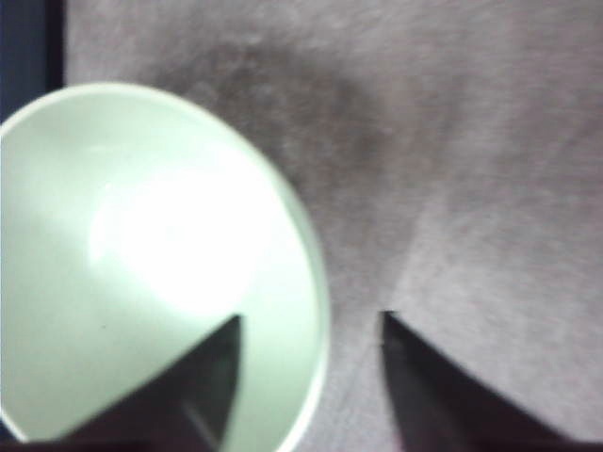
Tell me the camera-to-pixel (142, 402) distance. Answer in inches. Depth: 3.1 inches.
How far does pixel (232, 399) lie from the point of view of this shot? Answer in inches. Roughly 4.2 inches from the viewpoint.
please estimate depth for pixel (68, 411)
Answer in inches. It's about 6.5 inches away.
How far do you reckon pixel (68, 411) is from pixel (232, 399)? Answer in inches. Just about 3.9 inches.
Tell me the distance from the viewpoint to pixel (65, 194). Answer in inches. About 6.7 inches from the camera.
